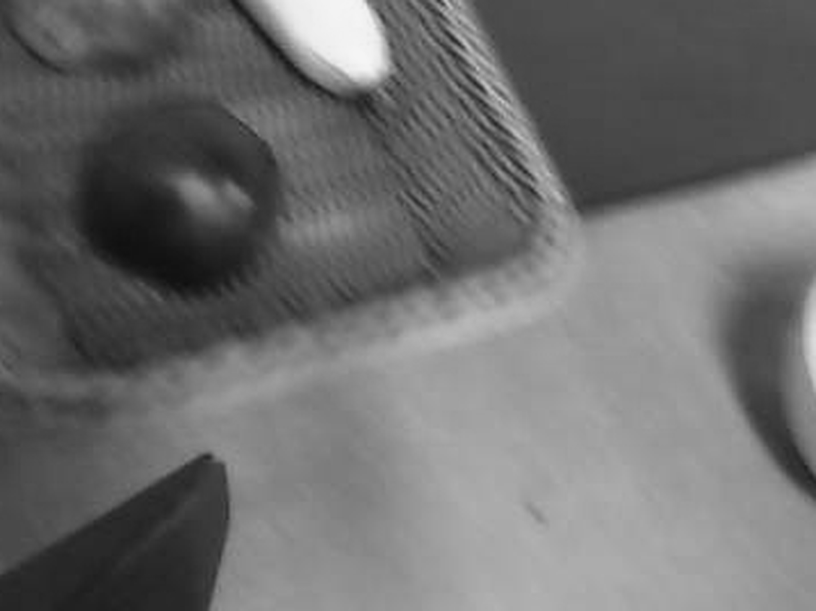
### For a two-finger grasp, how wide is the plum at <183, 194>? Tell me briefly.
The span of the plum at <183, 194> from edge to edge is 0.057m.

